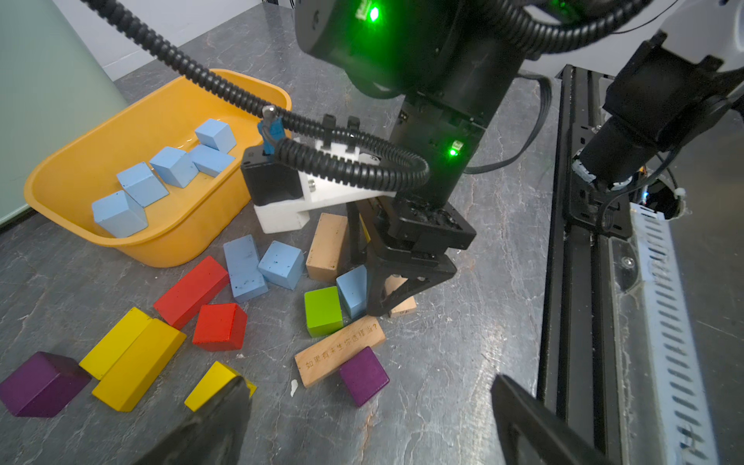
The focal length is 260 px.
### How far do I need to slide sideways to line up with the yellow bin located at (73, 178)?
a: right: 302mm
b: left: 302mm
b: left: 302mm

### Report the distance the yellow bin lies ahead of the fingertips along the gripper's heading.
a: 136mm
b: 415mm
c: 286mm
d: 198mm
d: 198mm

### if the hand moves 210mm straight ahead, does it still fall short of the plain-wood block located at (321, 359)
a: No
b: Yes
a: No

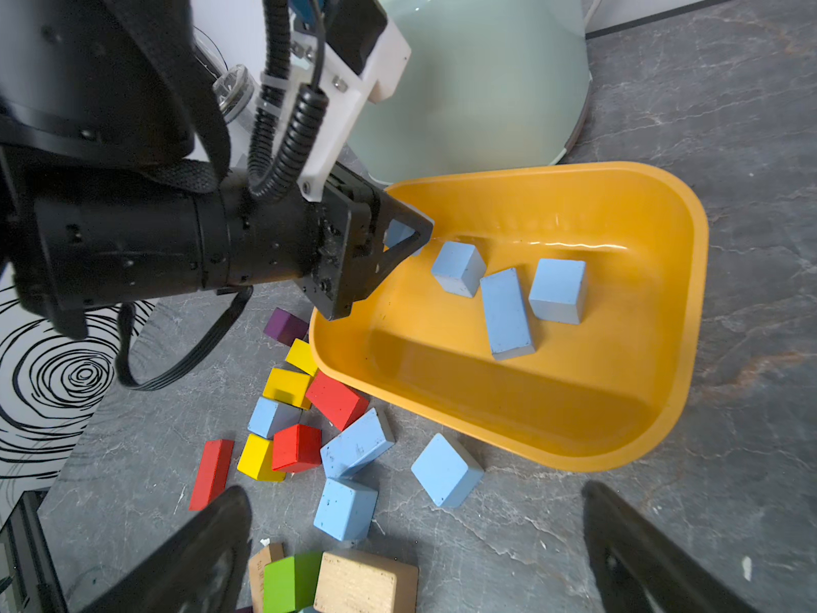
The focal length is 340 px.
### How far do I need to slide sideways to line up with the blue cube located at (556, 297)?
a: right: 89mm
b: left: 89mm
a: right: 89mm

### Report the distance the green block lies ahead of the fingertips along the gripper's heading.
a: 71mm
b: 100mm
a: 71mm

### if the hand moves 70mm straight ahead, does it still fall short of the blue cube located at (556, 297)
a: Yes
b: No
a: Yes

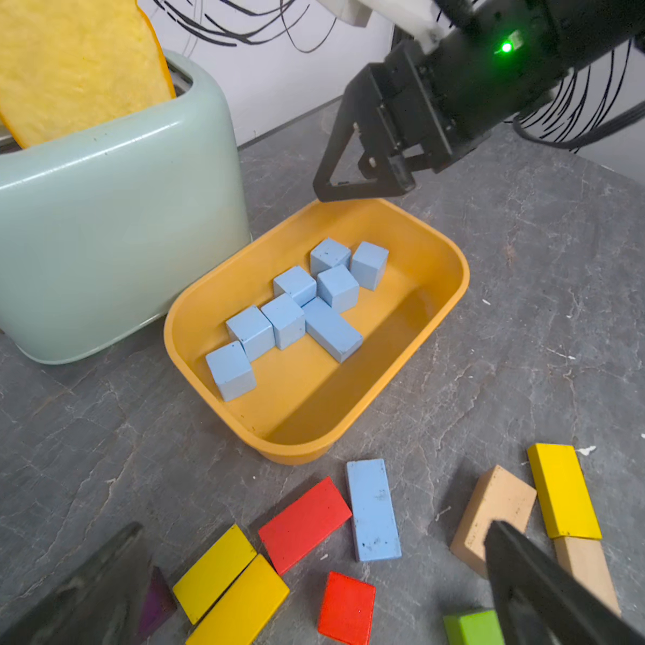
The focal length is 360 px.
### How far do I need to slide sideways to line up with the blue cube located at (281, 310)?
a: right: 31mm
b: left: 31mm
b: left: 31mm

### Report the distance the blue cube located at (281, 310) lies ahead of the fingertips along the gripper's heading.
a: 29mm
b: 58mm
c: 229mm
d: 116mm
c: 229mm

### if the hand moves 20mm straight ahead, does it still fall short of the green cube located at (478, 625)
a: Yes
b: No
a: Yes

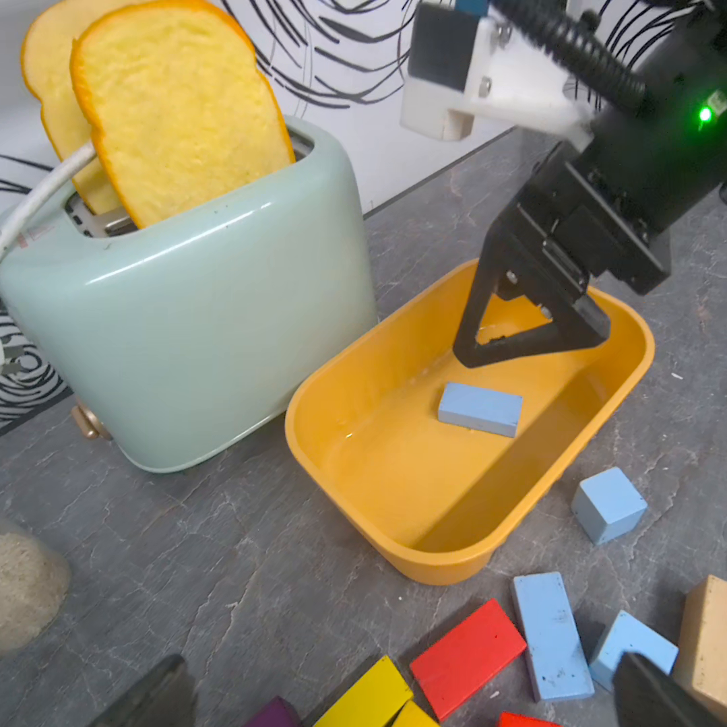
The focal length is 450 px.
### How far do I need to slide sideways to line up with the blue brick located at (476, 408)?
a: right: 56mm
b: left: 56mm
a: right: 56mm

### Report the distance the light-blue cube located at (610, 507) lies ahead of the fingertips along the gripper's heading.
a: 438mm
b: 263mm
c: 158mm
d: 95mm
c: 158mm

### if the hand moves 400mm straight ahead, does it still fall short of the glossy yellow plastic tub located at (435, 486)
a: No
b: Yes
a: No

